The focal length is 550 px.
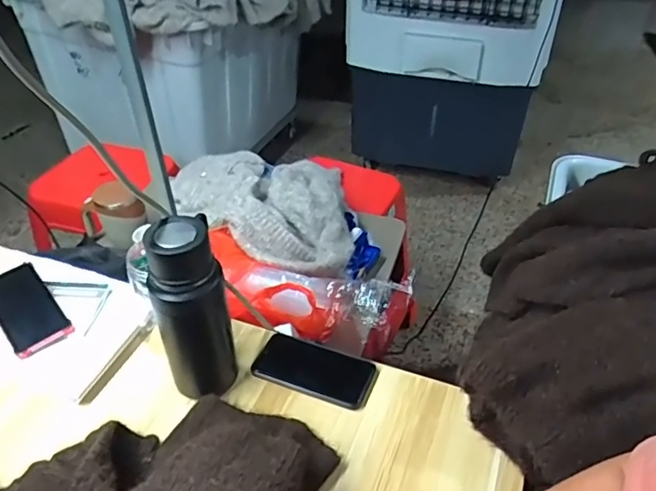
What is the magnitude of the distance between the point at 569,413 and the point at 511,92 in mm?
1806

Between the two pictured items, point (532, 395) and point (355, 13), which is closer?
point (532, 395)

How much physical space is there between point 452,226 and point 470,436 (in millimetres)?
1419

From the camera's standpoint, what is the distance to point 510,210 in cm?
208.0

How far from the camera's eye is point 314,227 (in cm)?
102.6

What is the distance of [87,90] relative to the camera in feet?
5.951

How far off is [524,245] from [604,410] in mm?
322

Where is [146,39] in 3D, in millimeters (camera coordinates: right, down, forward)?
(-506, -577, 1583)

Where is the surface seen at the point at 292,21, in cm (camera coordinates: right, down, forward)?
(-11.9, -76.8, 190.9)

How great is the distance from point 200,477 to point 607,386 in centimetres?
43.0

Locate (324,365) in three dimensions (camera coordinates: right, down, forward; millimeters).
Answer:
(-4, 170, 785)

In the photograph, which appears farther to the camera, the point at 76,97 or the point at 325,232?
the point at 76,97

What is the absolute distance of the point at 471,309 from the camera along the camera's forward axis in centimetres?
172.1

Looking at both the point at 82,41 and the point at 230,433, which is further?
the point at 82,41

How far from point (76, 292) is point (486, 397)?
0.603m

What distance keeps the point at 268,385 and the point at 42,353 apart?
0.310 meters

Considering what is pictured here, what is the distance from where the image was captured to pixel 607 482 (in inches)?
14.41

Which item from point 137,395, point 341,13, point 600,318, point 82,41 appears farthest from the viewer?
point 341,13

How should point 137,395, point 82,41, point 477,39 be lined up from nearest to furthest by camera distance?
point 137,395 → point 82,41 → point 477,39

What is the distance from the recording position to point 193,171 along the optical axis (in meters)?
1.226

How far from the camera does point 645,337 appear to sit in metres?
0.612

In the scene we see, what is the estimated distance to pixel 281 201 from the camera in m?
1.063

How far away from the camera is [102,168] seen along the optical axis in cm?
152.3
